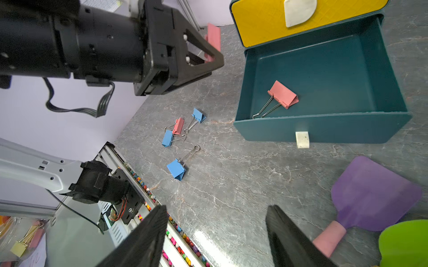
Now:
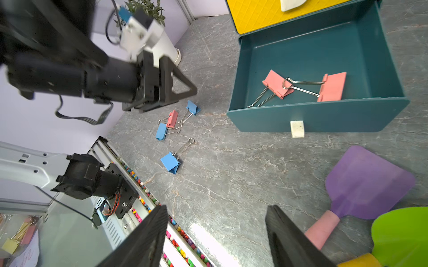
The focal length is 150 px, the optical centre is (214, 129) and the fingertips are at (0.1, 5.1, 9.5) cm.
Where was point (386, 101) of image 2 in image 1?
[389, 115]
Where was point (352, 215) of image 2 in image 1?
[359, 226]
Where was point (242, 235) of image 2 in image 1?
[248, 243]
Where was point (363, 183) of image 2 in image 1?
[369, 194]
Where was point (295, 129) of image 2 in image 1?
[300, 140]
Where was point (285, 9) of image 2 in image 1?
[289, 25]
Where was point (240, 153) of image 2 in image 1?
[246, 161]
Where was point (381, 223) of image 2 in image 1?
[389, 235]
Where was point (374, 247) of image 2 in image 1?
[382, 260]
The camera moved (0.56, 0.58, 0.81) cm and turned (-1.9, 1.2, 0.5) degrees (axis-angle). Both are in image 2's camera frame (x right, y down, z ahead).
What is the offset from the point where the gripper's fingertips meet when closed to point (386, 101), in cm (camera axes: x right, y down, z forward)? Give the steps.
In image 1: (389, 115)
Lens distortion: small
Without the rotation = (389, 115) rotated by (1.9, -1.2, -0.5) degrees = (382, 109)
Disparity in y = 109 - 101 = 8 px, too small to triangulate
Depth ≈ 16.6 cm
Right of the camera ≈ 19.0 cm
Down from the camera ≈ -2.9 cm
Offset = (right, down, depth) - fingertips = (19.0, -2.9, 16.6) - (0.1, 5.1, 9.5) = (18.9, -8.0, 7.1) cm
Is that point where the fingertips would close? no
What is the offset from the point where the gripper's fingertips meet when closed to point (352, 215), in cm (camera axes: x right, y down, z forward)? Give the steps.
In image 1: (359, 226)
Lens distortion: small
Without the rotation = (359, 226) rotated by (1.9, -1.2, -0.5) degrees = (351, 216)
Disparity in x = 351 - 352 = -1 px, too small to triangulate
Depth ≈ 20.9 cm
Right of the camera ≈ 19.2 cm
Down from the camera ≈ 11.2 cm
Offset = (right, down, depth) - fingertips = (19.2, 11.2, 20.9) - (0.1, 5.1, 9.5) = (19.1, 6.1, 11.4) cm
Is that point where the fingertips would close? no
